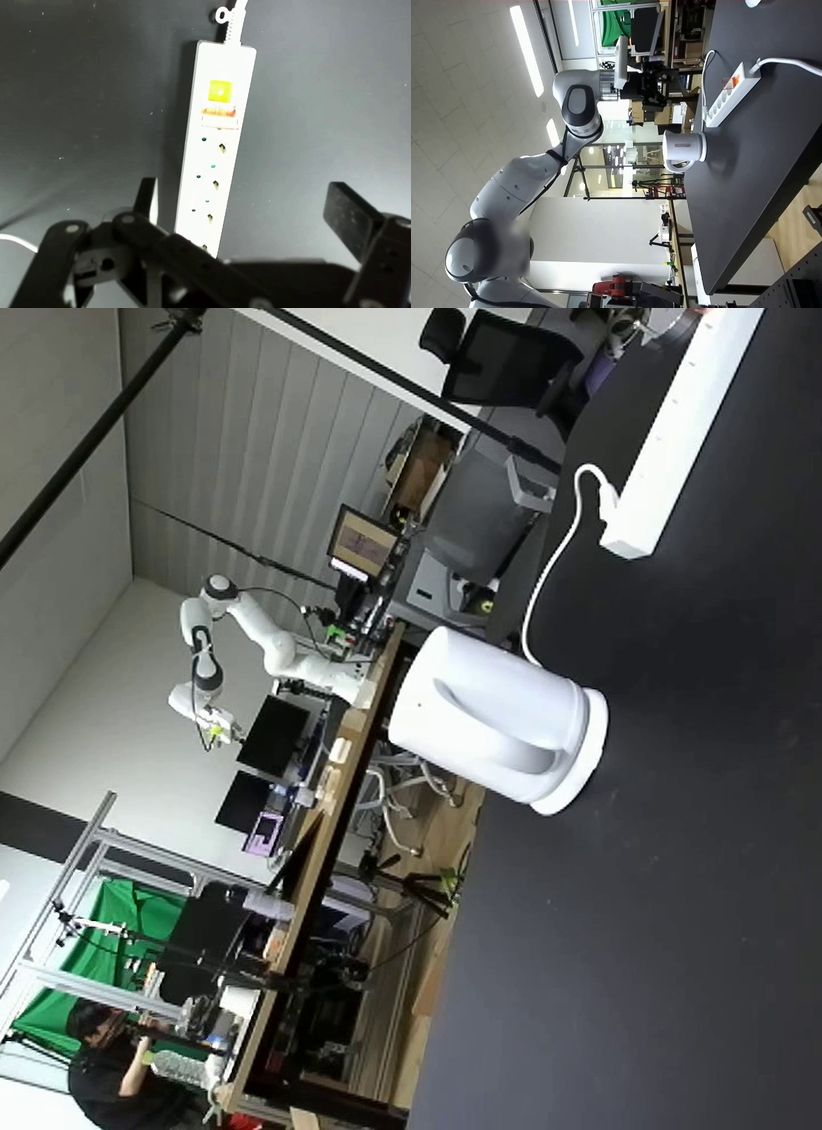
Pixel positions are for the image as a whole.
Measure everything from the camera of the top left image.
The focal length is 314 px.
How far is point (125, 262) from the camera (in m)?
0.12
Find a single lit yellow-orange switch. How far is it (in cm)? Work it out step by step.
Pixel: (220, 91)
Opposite edges: (209, 90), (232, 92)
Size in pixels = √((232 - 209)² + (92 - 90)²) = 23 px
Physical size ≈ 2.0 cm
Distance = focal length × physical size / size in pixels = 314 × 2.0 / 23 = 27.3 cm
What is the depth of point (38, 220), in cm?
37.3
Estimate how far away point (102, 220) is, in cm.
35.1
